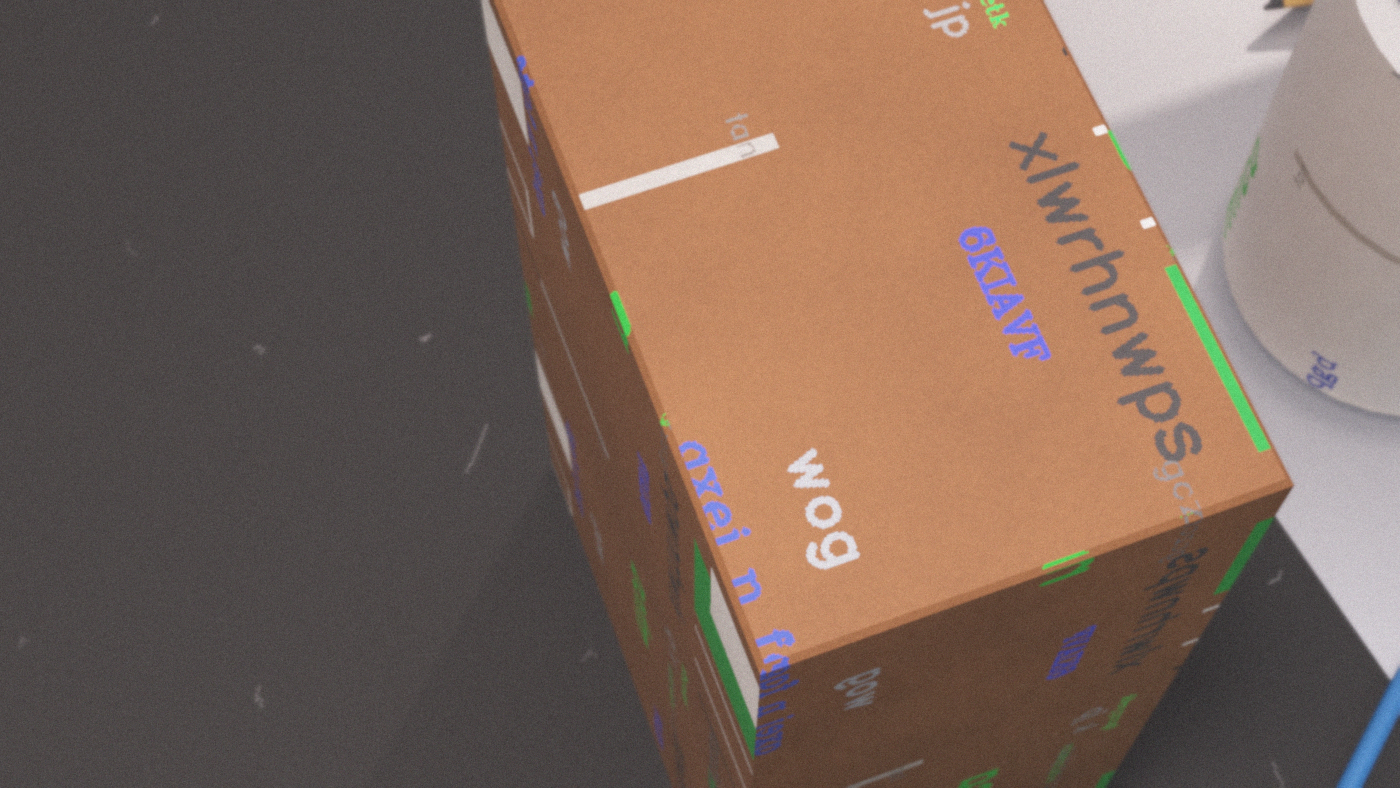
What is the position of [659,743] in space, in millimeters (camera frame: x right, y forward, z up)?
(-7, 397, -61)

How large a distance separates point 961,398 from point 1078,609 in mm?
30

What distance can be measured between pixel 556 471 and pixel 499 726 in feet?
0.162

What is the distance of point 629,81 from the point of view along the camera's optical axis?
27.0cm

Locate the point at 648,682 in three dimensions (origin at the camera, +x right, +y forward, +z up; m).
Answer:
(-0.009, 0.378, -0.048)

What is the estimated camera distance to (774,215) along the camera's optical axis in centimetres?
26.2

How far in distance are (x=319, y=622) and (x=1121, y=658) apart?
174mm

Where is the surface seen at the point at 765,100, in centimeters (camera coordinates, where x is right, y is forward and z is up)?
(0.8, 26.9, 3.5)

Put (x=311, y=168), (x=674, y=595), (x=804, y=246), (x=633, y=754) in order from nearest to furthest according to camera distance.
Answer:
(x=804, y=246), (x=674, y=595), (x=633, y=754), (x=311, y=168)

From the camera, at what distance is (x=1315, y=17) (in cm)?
37.4

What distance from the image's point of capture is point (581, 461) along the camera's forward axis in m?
0.365

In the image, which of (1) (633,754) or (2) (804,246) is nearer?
(2) (804,246)

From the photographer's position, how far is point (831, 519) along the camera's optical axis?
24.7 cm

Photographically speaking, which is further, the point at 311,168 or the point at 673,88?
the point at 311,168

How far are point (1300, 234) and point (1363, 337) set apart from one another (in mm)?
23

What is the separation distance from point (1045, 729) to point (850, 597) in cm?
8.0

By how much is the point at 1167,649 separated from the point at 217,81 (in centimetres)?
25.0

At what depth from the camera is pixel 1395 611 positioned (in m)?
0.414

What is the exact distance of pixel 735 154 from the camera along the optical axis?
0.266 m

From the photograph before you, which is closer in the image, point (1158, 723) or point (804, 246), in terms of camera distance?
point (804, 246)

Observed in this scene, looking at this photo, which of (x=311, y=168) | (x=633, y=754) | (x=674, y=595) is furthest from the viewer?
(x=311, y=168)

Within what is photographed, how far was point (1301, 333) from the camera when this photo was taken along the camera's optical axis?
1.363 ft

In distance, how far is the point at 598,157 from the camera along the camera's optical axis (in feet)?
0.872
